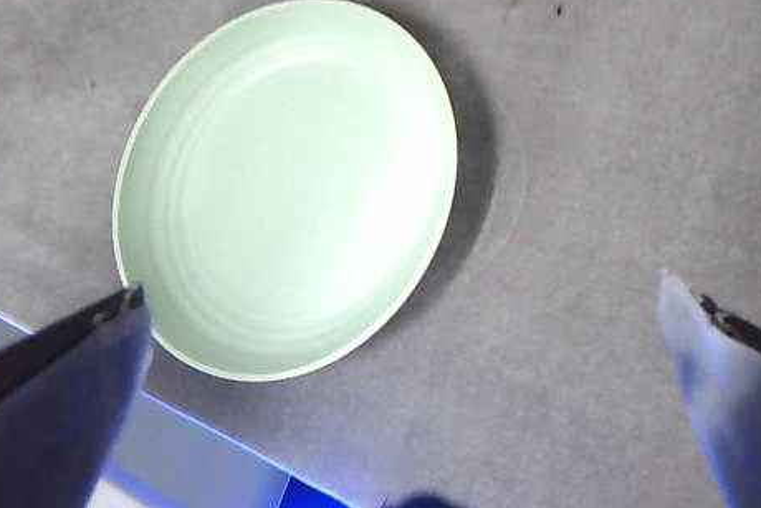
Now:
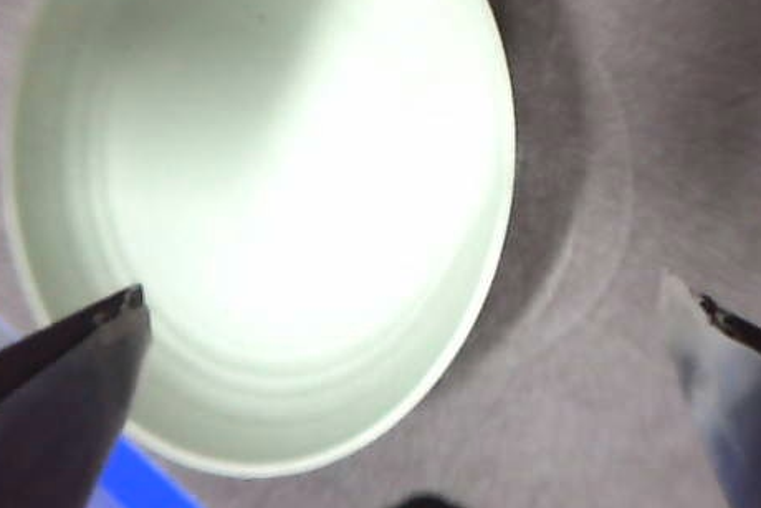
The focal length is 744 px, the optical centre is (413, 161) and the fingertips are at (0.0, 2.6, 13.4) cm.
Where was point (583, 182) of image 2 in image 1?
[496, 166]
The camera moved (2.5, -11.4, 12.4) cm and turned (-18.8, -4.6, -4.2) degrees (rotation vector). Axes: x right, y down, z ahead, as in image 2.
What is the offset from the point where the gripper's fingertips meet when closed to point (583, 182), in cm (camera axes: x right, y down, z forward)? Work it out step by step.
In image 1: (496, 166)
Lens distortion: small
With the camera's turn undone = (496, 166) rotated by (18.8, 4.6, 4.2) degrees = (572, -79)
Shift in y = -79 - 182 = -261 px
Pixels from centre = -79 - 161 = -240 px
Depth = (focal length × move down - pixels from centre × move ahead) / shift = (744 × (-11.4) - (-240) × 12.4) / (-261) = (-8481.6 - (-2976)) / (-261) = -5505.6 / (-261) = 21.1 cm
Right of the camera = (x - centre x) × depth / focal length = (583 - 413) × 21.1 / 744 = 4.8 cm
Down from the camera = (y - centre y) × depth / focal length = (182 - 161) × 21.1 / 744 = 0.6 cm
From the fingertips = (right, down, depth) - fingertips = (4.8, 0.6, 21.1) - (0.0, 2.6, 13.4) = (4.8, -2.0, 7.7) cm
Between the fingers? no
